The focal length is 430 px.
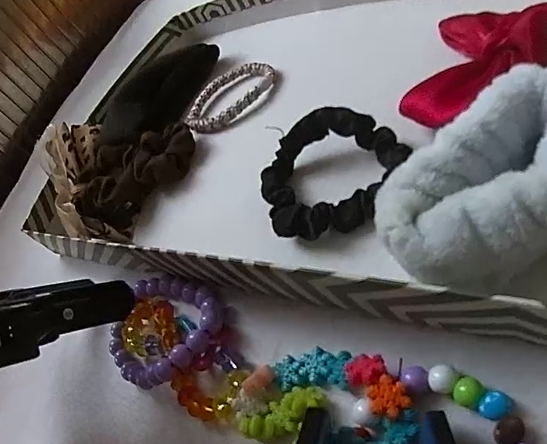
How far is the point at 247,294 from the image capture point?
177mm

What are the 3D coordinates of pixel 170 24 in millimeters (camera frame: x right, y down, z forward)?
(-100, -181, 356)

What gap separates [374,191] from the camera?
0.522 ft

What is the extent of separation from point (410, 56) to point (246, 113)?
0.099 m

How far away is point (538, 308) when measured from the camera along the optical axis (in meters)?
0.085

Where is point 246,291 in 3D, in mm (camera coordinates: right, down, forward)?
(-11, 29, 177)

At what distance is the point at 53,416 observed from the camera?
0.687 ft

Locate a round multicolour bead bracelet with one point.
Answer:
(502,415)

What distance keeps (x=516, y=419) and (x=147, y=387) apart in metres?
0.143

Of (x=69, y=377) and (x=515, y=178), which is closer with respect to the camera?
(x=515, y=178)

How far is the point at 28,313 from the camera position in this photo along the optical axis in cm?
13.5

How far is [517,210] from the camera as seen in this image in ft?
0.312

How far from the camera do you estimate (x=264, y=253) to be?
18.5 centimetres

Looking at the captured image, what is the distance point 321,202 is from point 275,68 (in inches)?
5.46

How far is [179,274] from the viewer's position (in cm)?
18.8

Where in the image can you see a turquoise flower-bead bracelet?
(382, 441)

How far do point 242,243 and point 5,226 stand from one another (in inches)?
14.00

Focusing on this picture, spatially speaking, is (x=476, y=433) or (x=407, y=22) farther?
(x=407, y=22)

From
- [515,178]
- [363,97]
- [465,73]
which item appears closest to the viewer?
[515,178]
